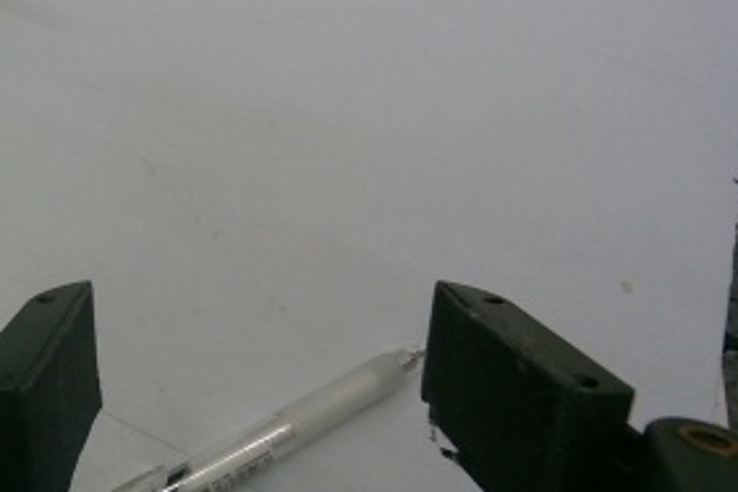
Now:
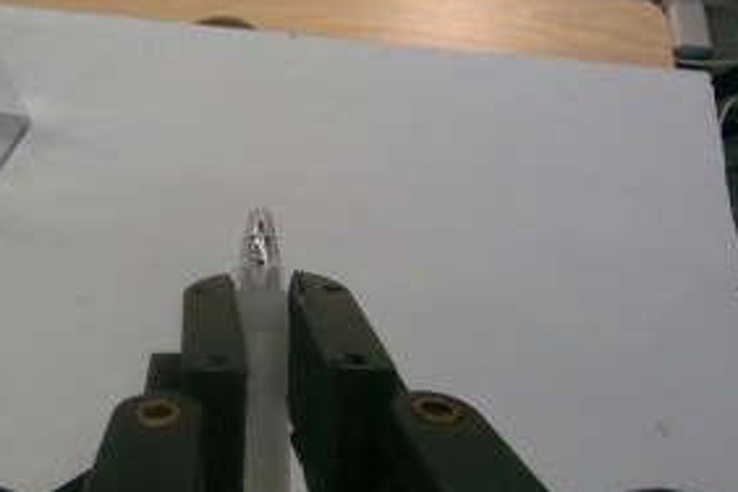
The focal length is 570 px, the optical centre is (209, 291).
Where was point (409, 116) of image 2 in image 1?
out of view
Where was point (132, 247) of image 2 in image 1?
[145, 41]
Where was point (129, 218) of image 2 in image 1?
[147, 14]
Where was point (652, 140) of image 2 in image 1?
[693, 30]
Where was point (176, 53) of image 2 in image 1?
out of view
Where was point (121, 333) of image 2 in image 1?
[122, 119]
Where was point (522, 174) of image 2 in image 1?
[553, 41]
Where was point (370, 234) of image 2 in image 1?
[388, 70]
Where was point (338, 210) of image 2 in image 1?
[361, 43]
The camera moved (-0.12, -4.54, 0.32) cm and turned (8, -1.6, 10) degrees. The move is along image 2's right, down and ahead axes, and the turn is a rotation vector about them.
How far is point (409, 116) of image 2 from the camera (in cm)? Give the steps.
In image 1: out of view, so can't triangulate
Estimated depth ≈ 27.1 cm
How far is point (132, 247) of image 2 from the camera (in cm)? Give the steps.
In image 1: (145, 41)
Lens distortion: small
Corrected for the turn = (145, 41) rotated by (-8, 1.6, -10) degrees = (130, 144)
Parallax in y = 144 − 247 = -103 px
Pixels from centre = 144 − 291 = -147 px
Depth = (focal length × move down − pixels from centre × move ahead) / parallax = (570 × (-4.54) − (-147) × 0.32) / (-103) = (-2587.8 − (-47.04)) / (-103) = -2540.76 / (-103) = 24.7 cm
